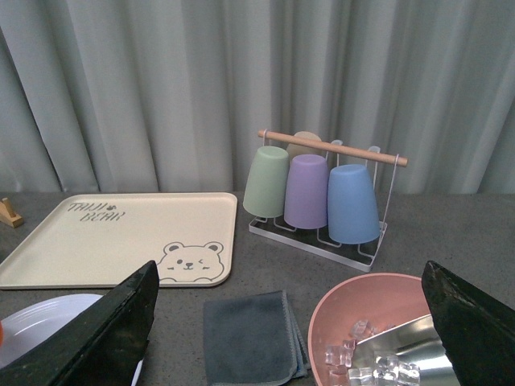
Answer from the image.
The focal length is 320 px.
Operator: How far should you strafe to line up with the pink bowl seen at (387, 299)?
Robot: right: 14.8 centimeters
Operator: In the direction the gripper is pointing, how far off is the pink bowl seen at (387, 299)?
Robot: 19.6 centimeters
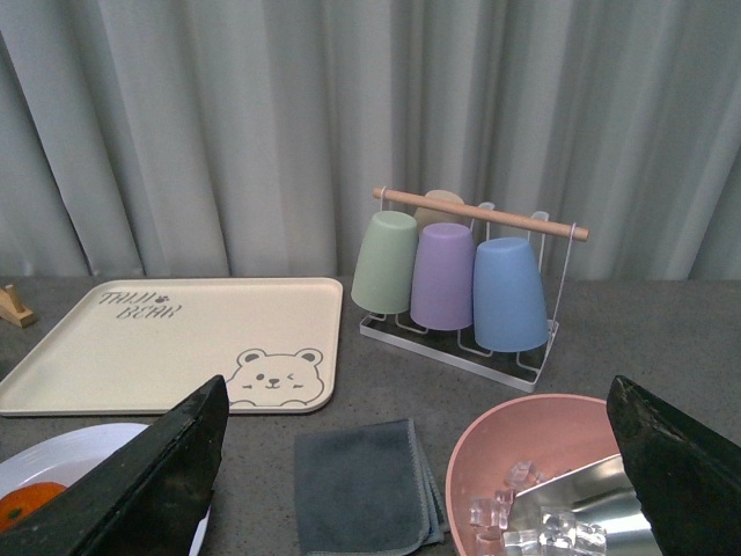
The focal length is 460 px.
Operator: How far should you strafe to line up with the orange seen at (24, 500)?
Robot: left: 28.0 centimeters
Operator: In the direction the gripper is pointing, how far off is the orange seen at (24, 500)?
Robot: 14.8 centimeters
